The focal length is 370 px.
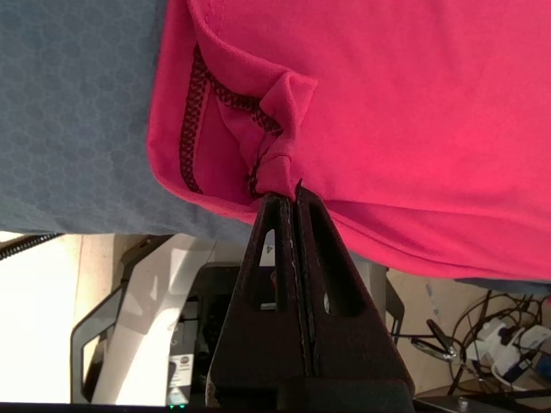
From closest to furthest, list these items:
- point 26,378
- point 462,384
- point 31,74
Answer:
point 31,74 → point 26,378 → point 462,384

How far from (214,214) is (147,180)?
4.5 centimetres

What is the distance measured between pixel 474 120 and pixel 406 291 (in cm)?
92.0

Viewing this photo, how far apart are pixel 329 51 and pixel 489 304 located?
123.9 centimetres

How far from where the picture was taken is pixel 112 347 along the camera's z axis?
1.734ft

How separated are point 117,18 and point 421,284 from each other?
107.1 cm

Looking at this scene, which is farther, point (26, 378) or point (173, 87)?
point (26, 378)

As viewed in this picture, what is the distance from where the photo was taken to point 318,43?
0.159 metres

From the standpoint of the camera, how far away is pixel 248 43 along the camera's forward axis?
15.1 centimetres

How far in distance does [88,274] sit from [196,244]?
12.75 inches

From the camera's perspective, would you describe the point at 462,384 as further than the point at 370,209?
Yes

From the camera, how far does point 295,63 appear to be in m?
0.158

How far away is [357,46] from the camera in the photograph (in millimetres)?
166

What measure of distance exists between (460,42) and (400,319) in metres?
0.635

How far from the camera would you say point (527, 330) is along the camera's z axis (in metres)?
1.200

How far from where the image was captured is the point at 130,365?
1.731ft

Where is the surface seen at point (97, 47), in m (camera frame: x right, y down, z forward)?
(-0.066, -0.059, 0.134)

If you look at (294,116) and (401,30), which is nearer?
(294,116)

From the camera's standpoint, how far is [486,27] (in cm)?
18.9

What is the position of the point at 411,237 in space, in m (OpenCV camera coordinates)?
(0.074, 0.017, 0.206)

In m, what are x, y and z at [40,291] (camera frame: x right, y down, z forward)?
(-0.443, 0.161, 0.676)

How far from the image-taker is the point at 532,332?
1.208 metres

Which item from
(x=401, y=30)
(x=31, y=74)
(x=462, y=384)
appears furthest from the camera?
(x=462, y=384)
